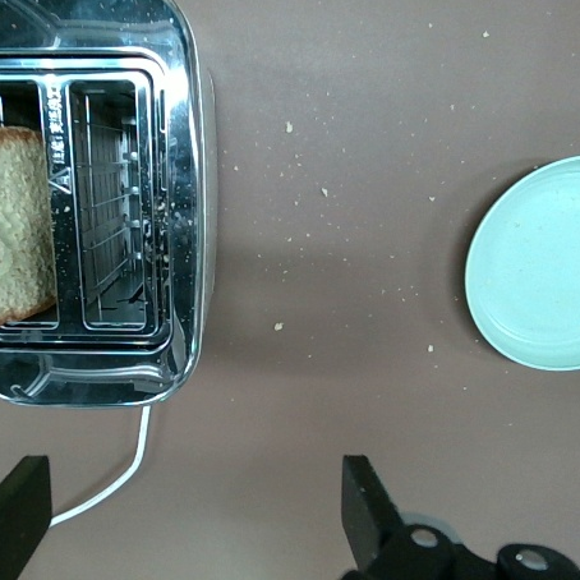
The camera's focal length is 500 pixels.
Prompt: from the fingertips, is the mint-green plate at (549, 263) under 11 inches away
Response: No

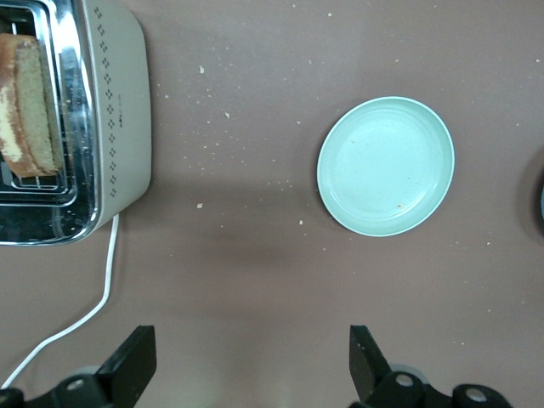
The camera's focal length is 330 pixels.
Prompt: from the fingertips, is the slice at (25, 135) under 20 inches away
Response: Yes

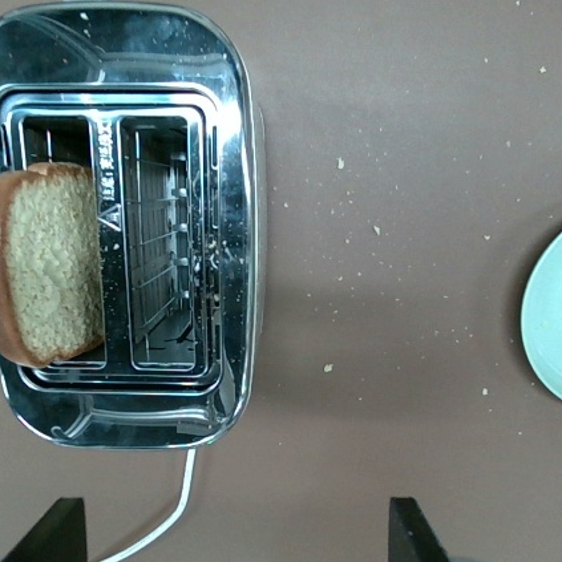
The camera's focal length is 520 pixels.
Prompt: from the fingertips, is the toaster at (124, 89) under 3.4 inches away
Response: No

